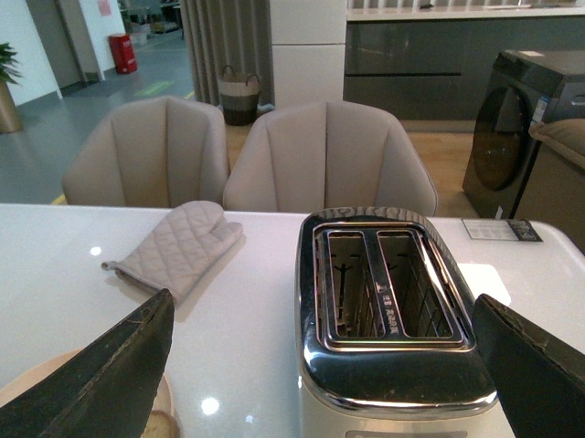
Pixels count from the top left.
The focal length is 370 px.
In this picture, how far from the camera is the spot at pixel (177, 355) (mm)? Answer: about 496 millimetres
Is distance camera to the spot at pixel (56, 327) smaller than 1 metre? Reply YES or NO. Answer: YES
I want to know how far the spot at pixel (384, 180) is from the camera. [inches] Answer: about 36 inches
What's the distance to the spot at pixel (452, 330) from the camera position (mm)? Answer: about 287 millimetres
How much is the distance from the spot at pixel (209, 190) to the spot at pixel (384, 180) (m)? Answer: about 0.44 metres
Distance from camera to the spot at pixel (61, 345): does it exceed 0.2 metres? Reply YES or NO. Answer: YES
